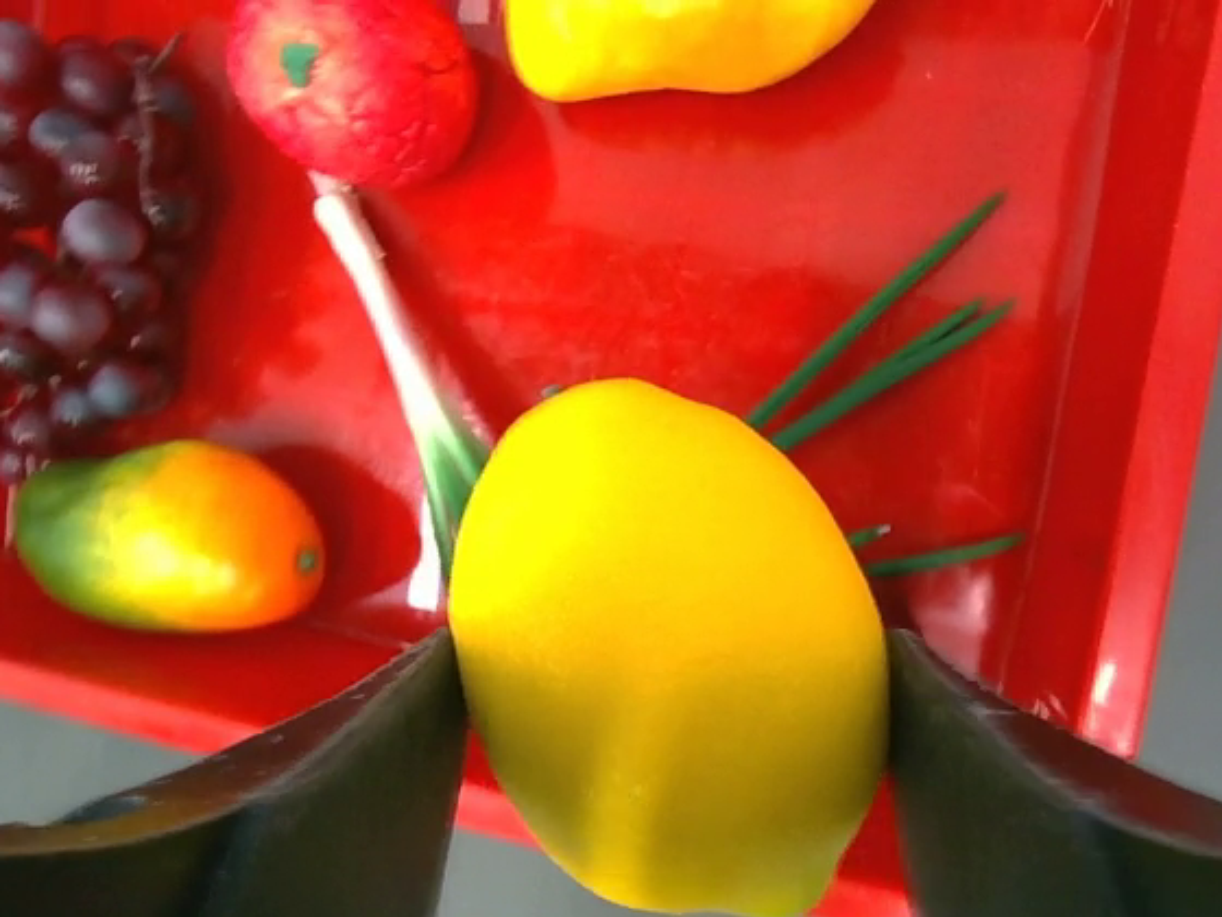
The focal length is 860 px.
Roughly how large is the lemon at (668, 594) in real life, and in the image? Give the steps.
Real span ≈ 7.8 cm
Edges: (668, 394), (668, 911)
Span in the image = 911 − 394 = 517 px
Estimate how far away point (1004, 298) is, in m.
0.26
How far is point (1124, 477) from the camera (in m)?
0.19
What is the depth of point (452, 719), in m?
0.13
